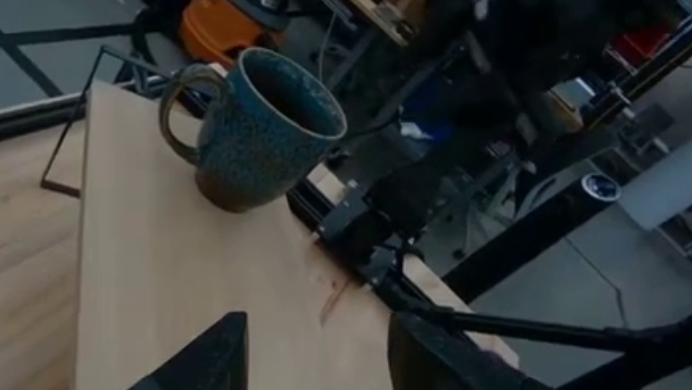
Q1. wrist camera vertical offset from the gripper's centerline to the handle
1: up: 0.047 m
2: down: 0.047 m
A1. 1: up: 0.047 m

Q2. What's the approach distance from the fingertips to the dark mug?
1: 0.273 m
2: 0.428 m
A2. 1: 0.273 m

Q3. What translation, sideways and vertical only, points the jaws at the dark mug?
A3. left: 0.012 m / up: 0.015 m

